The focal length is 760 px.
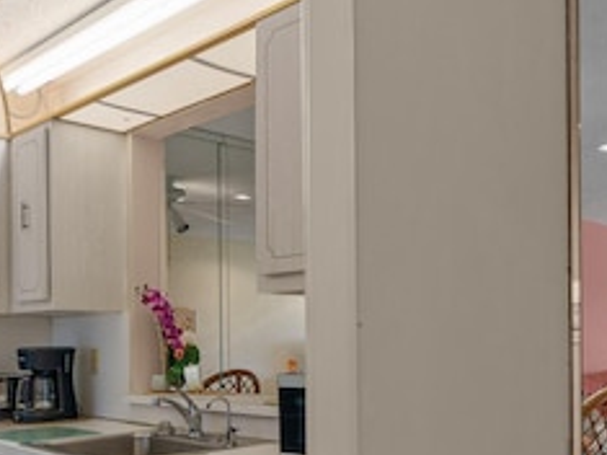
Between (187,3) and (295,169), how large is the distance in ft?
3.35

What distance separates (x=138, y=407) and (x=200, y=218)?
811mm

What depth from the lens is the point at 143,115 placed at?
321 cm

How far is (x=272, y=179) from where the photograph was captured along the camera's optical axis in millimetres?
2098

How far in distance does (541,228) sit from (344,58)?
657mm

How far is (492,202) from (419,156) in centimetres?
24

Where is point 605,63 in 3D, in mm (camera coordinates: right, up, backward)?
(1285, 681, -3221)

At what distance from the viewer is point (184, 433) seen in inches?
110

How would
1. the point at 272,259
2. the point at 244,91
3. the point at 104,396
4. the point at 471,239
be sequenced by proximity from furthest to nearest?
1. the point at 104,396
2. the point at 244,91
3. the point at 272,259
4. the point at 471,239

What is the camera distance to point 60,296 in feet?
10.4

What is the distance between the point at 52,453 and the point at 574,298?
1.62 metres

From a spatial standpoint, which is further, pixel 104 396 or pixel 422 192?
pixel 104 396

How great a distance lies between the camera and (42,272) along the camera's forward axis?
324 cm

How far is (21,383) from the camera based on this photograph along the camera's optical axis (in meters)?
3.35

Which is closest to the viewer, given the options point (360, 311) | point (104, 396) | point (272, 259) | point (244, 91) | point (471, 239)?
point (360, 311)

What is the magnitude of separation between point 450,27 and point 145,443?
1.94m

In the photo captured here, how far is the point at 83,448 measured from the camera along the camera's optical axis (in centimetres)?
276

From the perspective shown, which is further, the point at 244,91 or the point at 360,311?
the point at 244,91

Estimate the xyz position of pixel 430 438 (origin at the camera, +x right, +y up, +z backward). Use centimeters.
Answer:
(24, -39, -137)

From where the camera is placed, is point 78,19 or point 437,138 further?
point 78,19

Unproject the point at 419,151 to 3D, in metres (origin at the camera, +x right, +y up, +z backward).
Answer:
(0.22, 0.14, -1.43)

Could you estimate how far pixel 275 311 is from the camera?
2.96 m

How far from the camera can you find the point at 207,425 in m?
2.78
